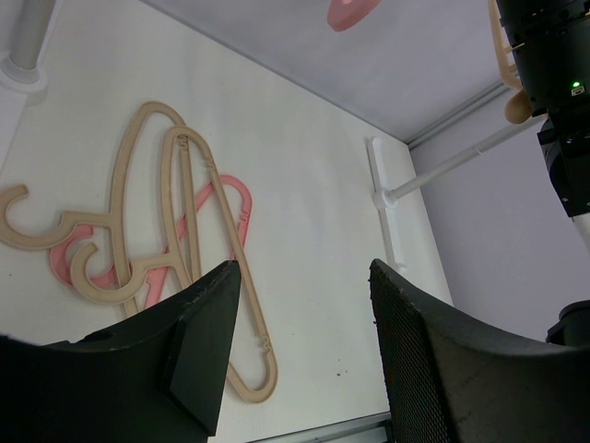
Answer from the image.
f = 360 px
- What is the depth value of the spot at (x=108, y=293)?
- 40.1 cm
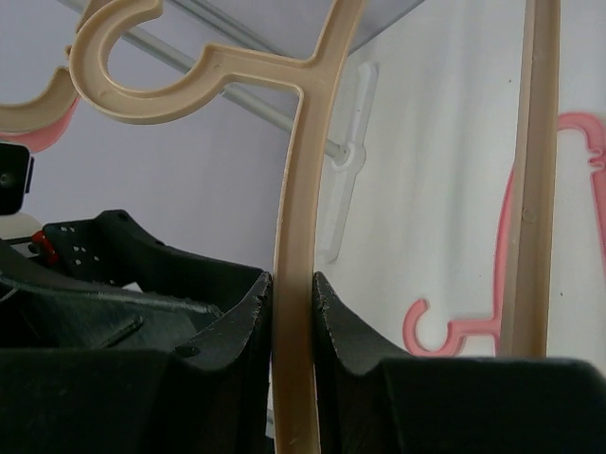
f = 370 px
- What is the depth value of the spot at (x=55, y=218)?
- 59.0 cm
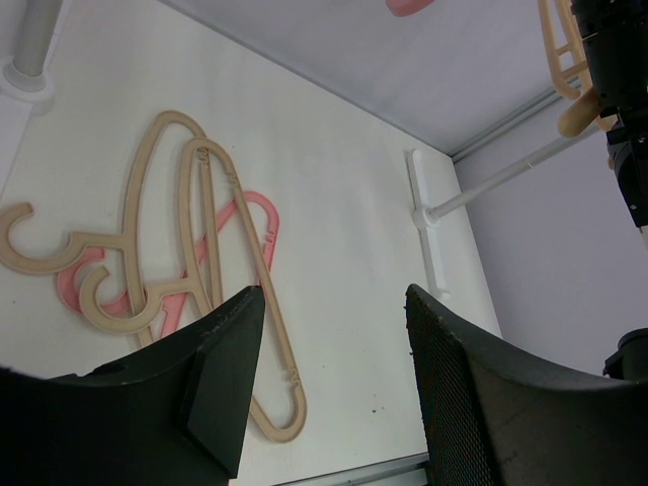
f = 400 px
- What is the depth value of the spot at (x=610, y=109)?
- 26.9 cm
